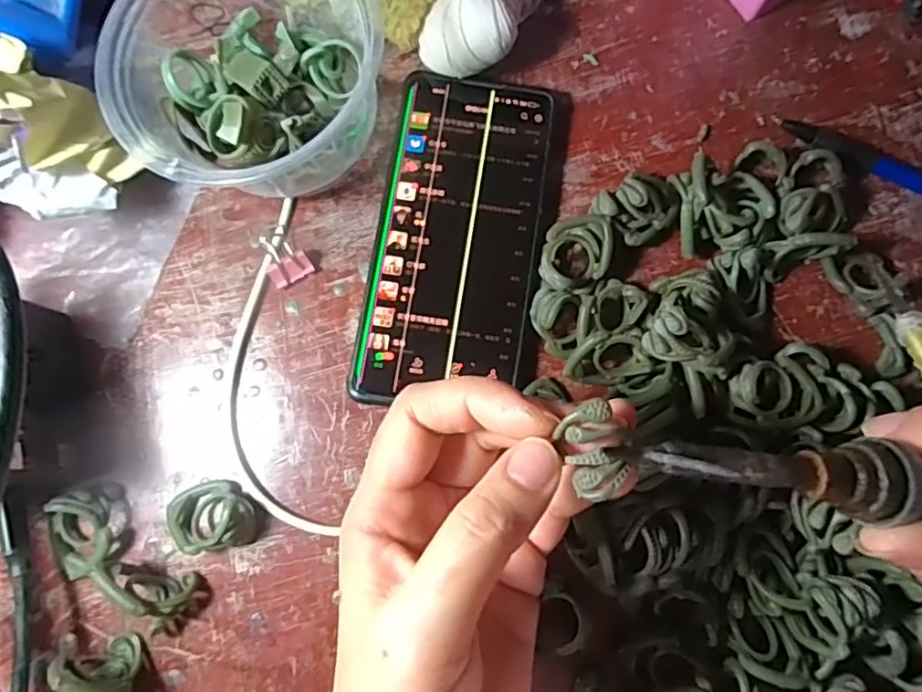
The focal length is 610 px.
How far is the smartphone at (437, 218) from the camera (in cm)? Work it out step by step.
Opposite edges: (433, 73), (387, 406)
Real span parallel to the image plane ≈ 15.9 cm
Span in pixels = sqrt((433 - 387)^2 + (406 - 73)^2) = 336 px
Depth = focal length * real span / span in pixels = 610 * 15.9 / 336 = 28.9 cm
